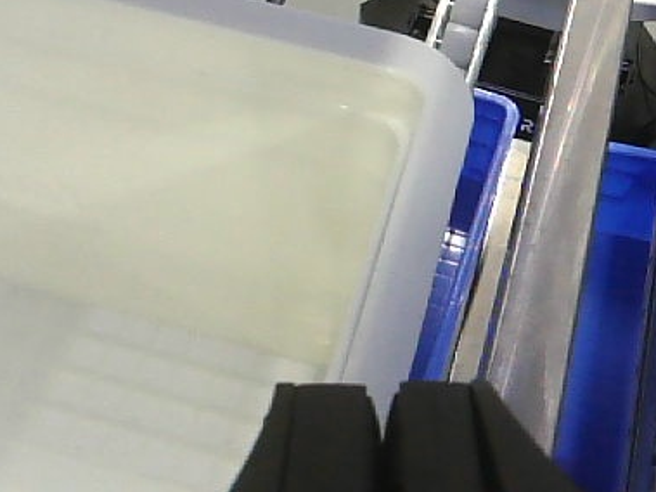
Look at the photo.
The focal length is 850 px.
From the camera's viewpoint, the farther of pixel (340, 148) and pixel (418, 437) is pixel (340, 148).
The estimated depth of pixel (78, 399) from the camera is 16.5 in.
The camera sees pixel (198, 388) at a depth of 16.4 in.
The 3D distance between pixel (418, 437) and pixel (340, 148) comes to 7.7 in.
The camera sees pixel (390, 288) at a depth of 8.8 in.
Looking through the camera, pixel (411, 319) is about 8.7 in away.
